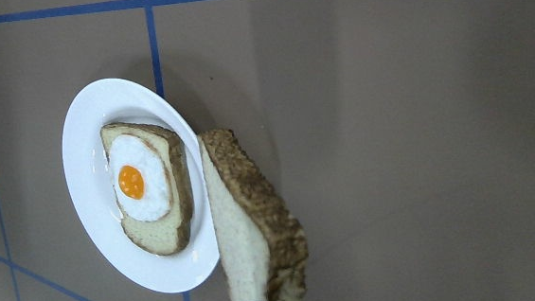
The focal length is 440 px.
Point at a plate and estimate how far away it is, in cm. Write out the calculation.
Pixel: (106, 101)
Opposite edges: (116, 78), (155, 290)
Apparent span = sqrt((155 - 116)**2 + (290 - 78)**2) = 216 px
Physical span ~ 22.5 cm
Depth = focal length * physical span / apparent span = 440 * 22.5 / 216 = 45.8 cm
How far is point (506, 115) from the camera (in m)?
0.269
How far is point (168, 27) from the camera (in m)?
0.412
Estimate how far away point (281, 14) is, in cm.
34.2
